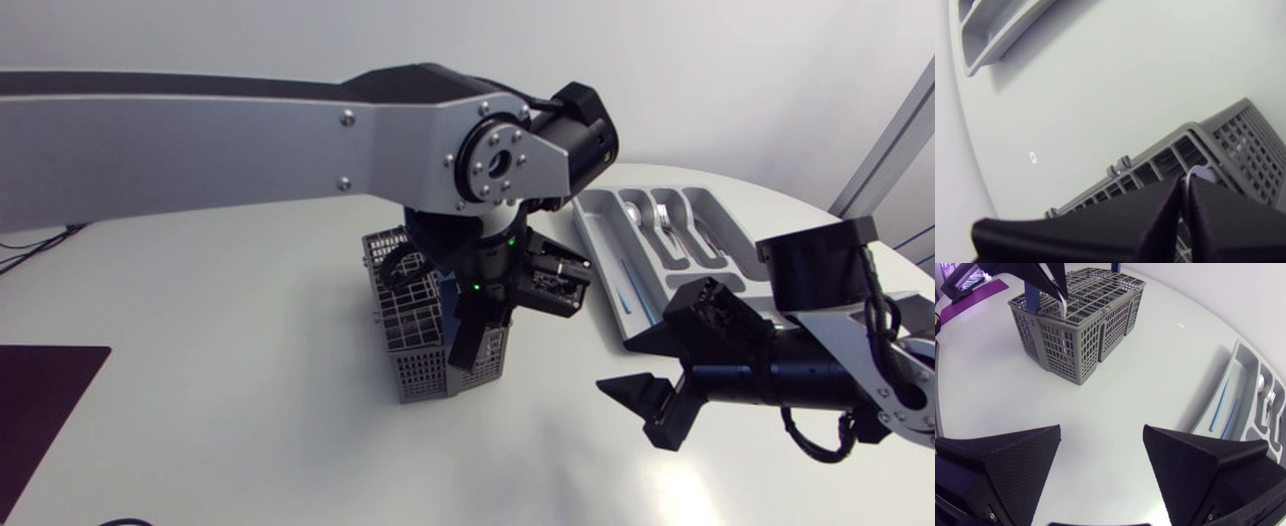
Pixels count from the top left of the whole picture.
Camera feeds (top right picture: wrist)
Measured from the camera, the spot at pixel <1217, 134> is 150 mm away.
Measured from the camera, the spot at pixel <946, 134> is 600 mm away.
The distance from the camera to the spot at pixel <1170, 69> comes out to 263 mm.
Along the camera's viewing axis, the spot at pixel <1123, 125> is 317 mm out.
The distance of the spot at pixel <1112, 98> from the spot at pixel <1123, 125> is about 31 mm.
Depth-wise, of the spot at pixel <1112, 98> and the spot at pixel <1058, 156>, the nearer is the spot at pixel <1112, 98>.
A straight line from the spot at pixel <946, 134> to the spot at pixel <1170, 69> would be 561 mm long.
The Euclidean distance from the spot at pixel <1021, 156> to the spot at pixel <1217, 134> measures 392 mm.
